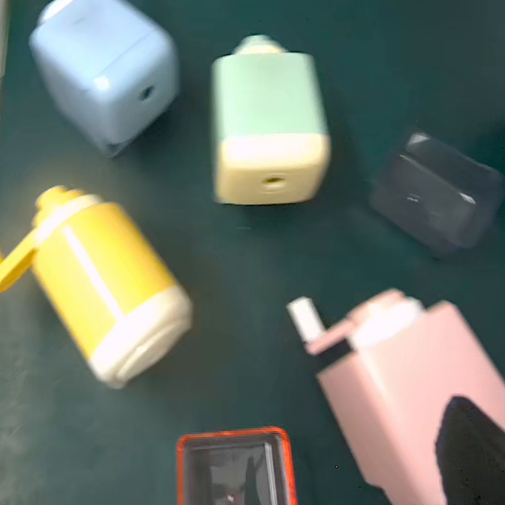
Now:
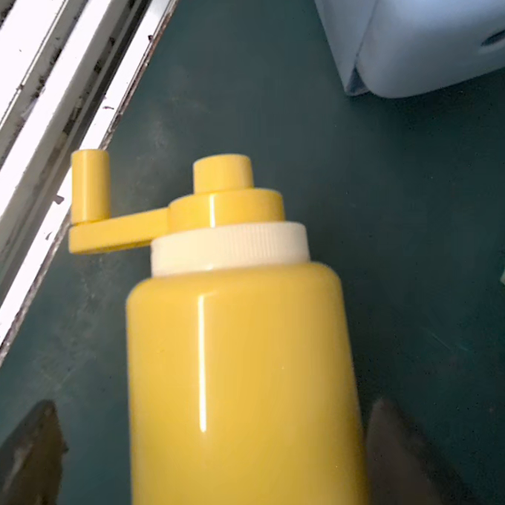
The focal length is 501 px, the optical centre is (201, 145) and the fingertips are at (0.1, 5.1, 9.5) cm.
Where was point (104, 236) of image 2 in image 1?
[5, 269]
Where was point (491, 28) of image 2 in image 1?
[139, 89]
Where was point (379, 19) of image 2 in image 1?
[94, 108]
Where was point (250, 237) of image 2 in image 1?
[74, 203]
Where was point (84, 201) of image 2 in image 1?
out of view
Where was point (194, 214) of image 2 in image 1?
[46, 214]
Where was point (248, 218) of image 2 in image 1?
[70, 199]
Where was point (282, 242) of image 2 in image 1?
[89, 200]
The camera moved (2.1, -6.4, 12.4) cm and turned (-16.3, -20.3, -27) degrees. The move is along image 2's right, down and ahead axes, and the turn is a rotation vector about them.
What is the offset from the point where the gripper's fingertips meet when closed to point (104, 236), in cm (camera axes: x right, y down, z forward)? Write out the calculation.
Same point in image 1: (5, 269)
Lens distortion: small
Corrected for the turn = (5, 269) rotated by (16.3, 20.3, 27) degrees = (188, 70)
Disparity in y = 70 - 236 = -166 px
Pixels from centre = 70 - 145 = -75 px
Depth = (focal length · move down - pixels from centre · move ahead) / disparity = (501 · (-6.4) - (-75) · 12.4) / (-166) = (-3206.4 - (-930)) / (-166) = -2276.4 / (-166) = 13.7 cm
Right of the camera ≈ -2.7 cm
Down from the camera ≈ 2.3 cm
Offset = (right, down, depth) - fingertips = (-2.7, 2.3, 13.7) - (0.1, 5.1, 9.5) = (-2.8, -2.8, 4.2) cm
Is that point where the fingertips would close? no
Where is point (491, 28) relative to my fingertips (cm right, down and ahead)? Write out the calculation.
Same point in image 1: (139, 89)
Lens distortion: small
Corrected for the turn = (139, 89) rotated by (16.3, 20.3, 27) degrees = (388, -45)
Disparity in x = 388 - 491 = -103 px
Pixels from centre = 388 - 201 = 187 px
Depth = (focal length · move right - pixels from centre · move ahead) / disparity = (501 · 2.1 - 187 · 12.4) / (-103) = (1052.1 - 2318.8) / (-103) = -1266.7 / (-103) = 12.3 cm
Right of the camera ≈ 7.1 cm
Down from the camera ≈ -2.7 cm
Offset = (right, down, depth) - fingertips = (7.1, -2.7, 12.3) - (0.1, 5.1, 9.5) = (7.0, -7.8, 2.8) cm
Is that point where the fingertips would close? no
